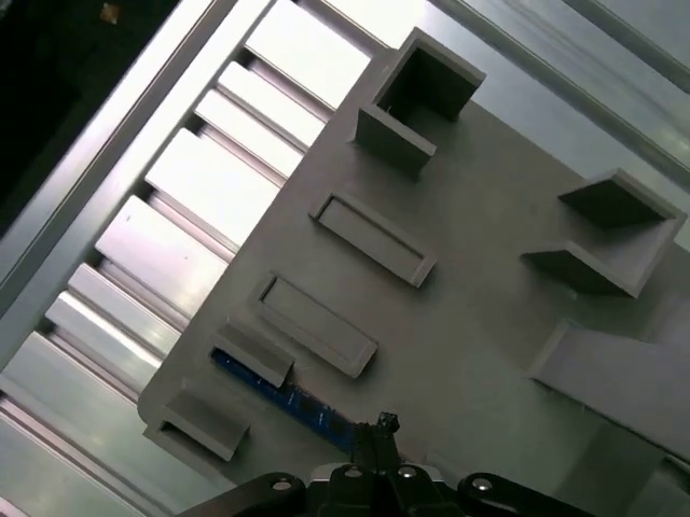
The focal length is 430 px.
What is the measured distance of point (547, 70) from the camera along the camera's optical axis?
20.4 cm

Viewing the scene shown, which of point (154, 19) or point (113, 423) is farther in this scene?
point (154, 19)

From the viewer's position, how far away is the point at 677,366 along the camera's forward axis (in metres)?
0.13

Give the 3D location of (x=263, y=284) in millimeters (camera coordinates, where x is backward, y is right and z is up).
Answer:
(-184, -34, -9)

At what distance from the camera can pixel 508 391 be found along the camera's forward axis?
0.20 m

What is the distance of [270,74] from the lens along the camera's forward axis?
20.4 centimetres

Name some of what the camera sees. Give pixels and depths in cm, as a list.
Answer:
- ram [283,391]: 18.0 cm
- tray [485,312]: 19.6 cm

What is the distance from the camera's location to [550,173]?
0.20 meters

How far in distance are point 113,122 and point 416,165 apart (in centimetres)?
14.3

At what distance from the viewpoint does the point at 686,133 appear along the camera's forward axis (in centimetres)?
20.6

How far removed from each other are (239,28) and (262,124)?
0.156 feet

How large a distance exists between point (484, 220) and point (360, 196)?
0.190 ft

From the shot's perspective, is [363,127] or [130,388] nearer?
[363,127]

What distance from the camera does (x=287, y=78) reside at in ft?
0.67

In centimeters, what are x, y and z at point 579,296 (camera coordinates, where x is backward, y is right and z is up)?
(-19.6, 10.9, -1.5)

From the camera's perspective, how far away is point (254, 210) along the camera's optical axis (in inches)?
7.92

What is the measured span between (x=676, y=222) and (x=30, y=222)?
276 millimetres

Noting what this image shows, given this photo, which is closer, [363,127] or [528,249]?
[363,127]
